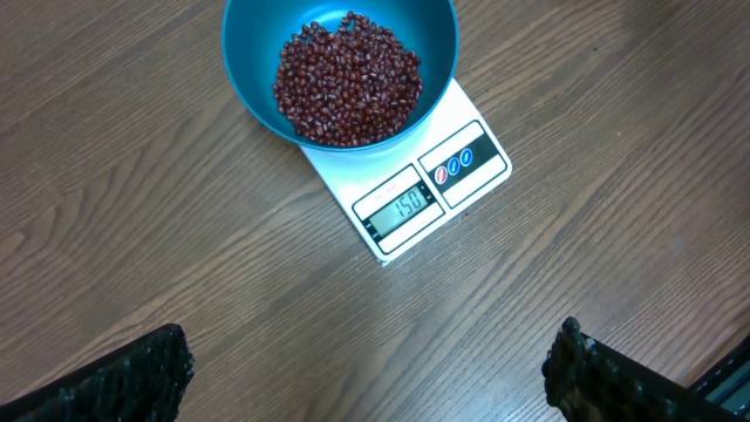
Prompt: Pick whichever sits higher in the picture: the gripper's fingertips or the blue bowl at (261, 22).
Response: the blue bowl at (261, 22)

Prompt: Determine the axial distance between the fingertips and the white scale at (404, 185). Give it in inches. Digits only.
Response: 9.8

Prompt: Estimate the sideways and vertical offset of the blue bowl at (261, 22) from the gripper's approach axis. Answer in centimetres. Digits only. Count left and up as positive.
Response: (+9.2, +7.5)

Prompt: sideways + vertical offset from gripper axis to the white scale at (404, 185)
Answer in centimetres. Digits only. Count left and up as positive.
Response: (-2.5, -5.8)

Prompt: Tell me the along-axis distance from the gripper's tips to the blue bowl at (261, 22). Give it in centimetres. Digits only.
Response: 26.7

